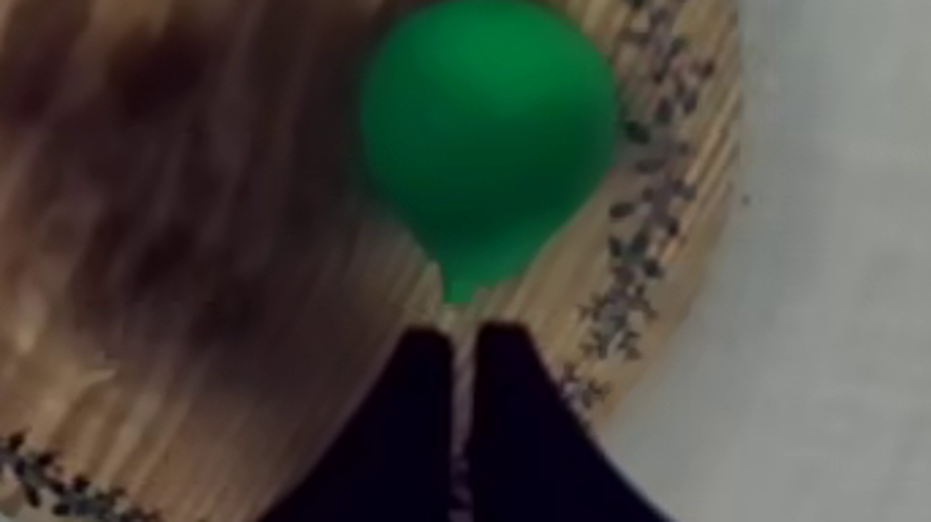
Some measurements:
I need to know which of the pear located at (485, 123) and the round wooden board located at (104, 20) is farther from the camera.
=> The round wooden board
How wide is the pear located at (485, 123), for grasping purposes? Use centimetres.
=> 6.4 cm
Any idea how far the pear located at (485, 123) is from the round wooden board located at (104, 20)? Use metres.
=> 0.121 m
